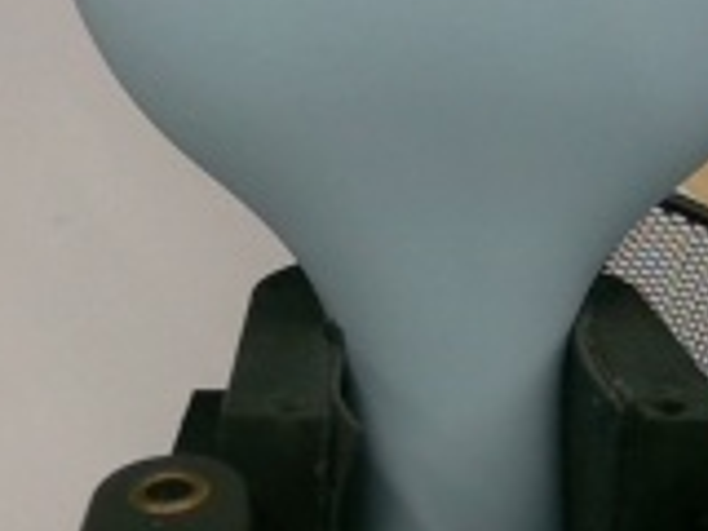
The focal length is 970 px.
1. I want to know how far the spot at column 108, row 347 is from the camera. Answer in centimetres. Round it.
30 centimetres
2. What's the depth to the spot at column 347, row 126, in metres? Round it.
0.09 metres
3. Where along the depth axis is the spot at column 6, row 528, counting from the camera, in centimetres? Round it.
26 centimetres
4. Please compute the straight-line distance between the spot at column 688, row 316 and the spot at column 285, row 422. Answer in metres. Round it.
0.20 metres
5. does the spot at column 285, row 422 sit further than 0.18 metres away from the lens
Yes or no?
No
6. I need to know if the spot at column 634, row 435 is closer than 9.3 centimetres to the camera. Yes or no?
Yes
